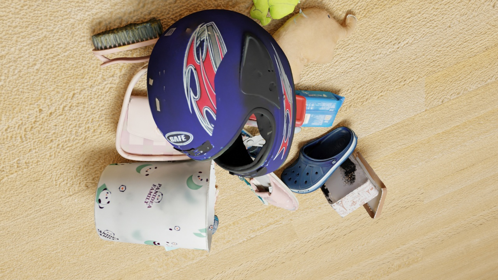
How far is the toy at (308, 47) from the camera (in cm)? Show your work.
Edges: (288, 60), (356, 16)
Actual size across the view ≈ 17.6 cm
Size in the image = √((356 - 288)² + (60 - 16)²) = 81 px
Focal length ≈ 360 px
Distance = focal length · actual size / size in the image = 360 · 17.6 / 81 = 78.2 cm
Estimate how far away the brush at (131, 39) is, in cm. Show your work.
Edges: (92, 50), (162, 34)
Actual size across the view ≈ 13.9 cm
Size in the image = √((162 - 92)² + (50 - 34)²) = 72 px
Distance = focal length · actual size / size in the image = 360 · 13.9 / 72 = 69.5 cm
